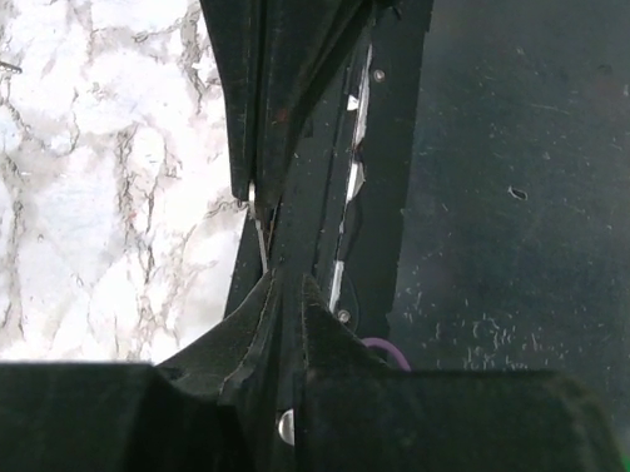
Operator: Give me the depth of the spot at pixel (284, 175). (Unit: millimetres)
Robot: 163 millimetres.
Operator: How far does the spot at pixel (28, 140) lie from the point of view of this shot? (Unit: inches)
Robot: 14.6 inches.
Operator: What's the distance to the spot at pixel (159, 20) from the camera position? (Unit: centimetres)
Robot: 42.1 centimetres.
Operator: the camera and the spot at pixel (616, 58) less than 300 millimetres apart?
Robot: No.
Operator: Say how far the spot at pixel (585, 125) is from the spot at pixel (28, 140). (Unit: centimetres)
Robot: 58.7 centimetres.
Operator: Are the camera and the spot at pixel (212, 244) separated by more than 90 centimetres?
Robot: No.
